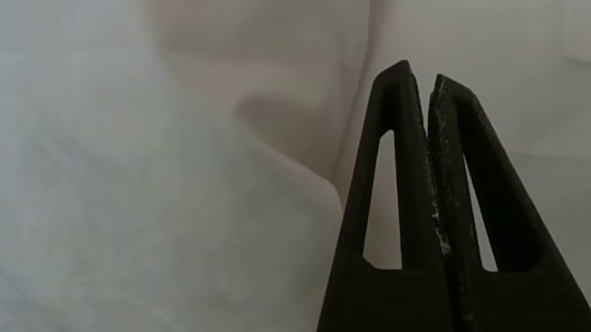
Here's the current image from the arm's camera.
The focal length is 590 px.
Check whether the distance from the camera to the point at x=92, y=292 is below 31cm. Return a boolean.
True
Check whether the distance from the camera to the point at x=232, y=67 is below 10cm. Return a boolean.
False
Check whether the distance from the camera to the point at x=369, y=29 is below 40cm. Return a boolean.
True
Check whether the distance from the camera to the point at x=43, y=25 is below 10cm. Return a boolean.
False
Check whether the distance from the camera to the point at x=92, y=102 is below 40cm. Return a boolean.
True
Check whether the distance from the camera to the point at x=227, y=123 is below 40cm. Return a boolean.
True
